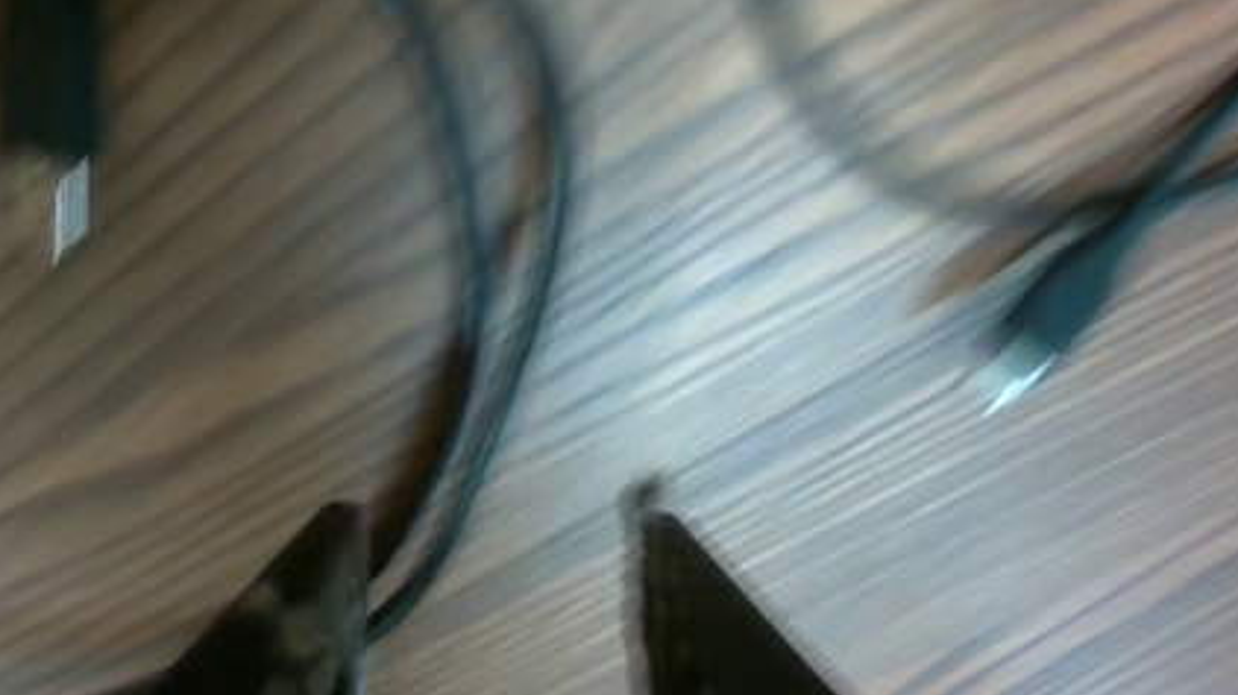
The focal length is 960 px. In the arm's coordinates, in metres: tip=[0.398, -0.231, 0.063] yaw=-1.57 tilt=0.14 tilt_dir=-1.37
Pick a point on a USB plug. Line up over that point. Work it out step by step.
USB plug: at (51, 98)
Going straight down, the gripper lands at: (451, 248)
Offset right in the image ≈ -0.057 m
Offset up in the image ≈ 0.028 m
Image right, in the arm's axes = (cos(yaw), sin(yaw)) = (cos(-1.57), sin(-1.57)) = (0.001, -1.000)
Image up, in the arm's axes = (-sin(yaw), cos(yaw)) = (1.000, 0.001)
Move = offset right × image right + offset up × image up = -0.057 × (0.001, -1.000) + 0.028 × (1.000, 0.001) = (0.028, 0.057) m
Target = tip + move = (0.398, -0.231) + (0.028, 0.057) = (0.426, -0.174) m
Distance to move = √(0.028² + 0.057²) = 0.064 m
Already lined up (within 0.02 m)? 0.064 ≥ 0.02, so no
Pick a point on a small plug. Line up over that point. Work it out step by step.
Small plug: at (1037, 309)
Going straight down, the gripper lands at: (451, 248)
Offset right in the image ≈ 0.106 m
Offset up in the image ≈ -0.016 m
Image right, in the arm's axes = (cos(yaw), sin(yaw)) = (cos(-1.57), sin(-1.57)) = (0.001, -1.000)
Image up, in the arm's axes = (-sin(yaw), cos(yaw)) = (1.000, 0.001)
Move = offset right × image right + offset up × image up = 0.106 × (0.001, -1.000) + (-0.016) × (1.000, 0.001) = (-0.016, -0.106) m
Target = tip + move = (0.398, -0.231) + (-0.016, -0.106) = (0.382, -0.337) m
Distance to move = √((-0.016)² + (-0.106)²) = 0.107 m
Already lined up (within 0.02 m)? 0.107 ≥ 0.02, so no
